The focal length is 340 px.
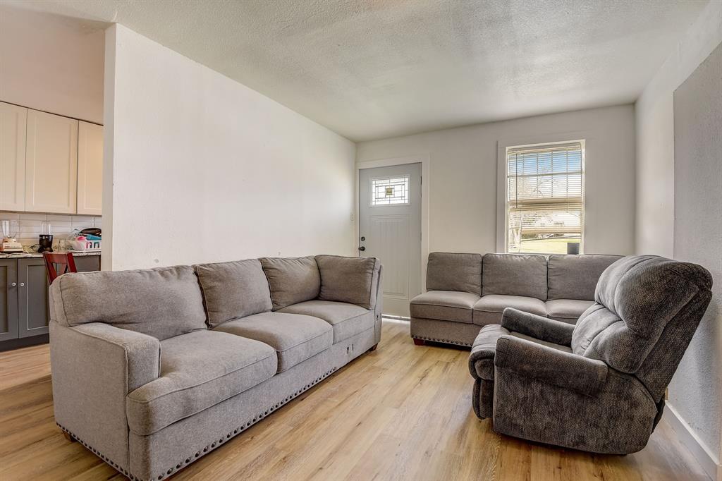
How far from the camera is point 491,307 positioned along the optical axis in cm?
324

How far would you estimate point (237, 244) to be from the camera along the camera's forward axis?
3119 millimetres

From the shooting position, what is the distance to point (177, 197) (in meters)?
2.60

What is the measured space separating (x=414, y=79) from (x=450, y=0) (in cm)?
102

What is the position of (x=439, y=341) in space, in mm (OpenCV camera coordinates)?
(793, 1013, 3473)

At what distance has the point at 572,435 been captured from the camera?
173 cm

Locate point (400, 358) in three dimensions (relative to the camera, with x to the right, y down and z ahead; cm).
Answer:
(37, 109, 317)

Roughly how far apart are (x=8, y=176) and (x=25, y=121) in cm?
60

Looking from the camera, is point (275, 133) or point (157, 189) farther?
point (275, 133)

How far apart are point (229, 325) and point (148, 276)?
593 mm

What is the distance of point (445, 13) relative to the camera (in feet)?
6.87

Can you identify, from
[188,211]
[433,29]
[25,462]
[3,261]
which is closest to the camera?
[25,462]

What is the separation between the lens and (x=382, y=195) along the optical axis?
486cm

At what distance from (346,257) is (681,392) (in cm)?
259

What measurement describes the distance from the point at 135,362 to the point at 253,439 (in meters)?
0.81

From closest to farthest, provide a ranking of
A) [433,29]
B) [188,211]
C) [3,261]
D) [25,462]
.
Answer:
1. [25,462]
2. [433,29]
3. [188,211]
4. [3,261]

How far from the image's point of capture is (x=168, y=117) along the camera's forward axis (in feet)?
8.36

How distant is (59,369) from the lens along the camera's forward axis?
68.7 inches

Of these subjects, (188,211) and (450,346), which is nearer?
(188,211)

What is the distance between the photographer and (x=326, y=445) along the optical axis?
1.84 metres

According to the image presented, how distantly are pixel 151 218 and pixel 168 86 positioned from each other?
994 mm

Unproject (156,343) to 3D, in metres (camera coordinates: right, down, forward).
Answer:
(-0.92, 0.46, 1.55)

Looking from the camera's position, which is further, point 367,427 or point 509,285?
point 509,285
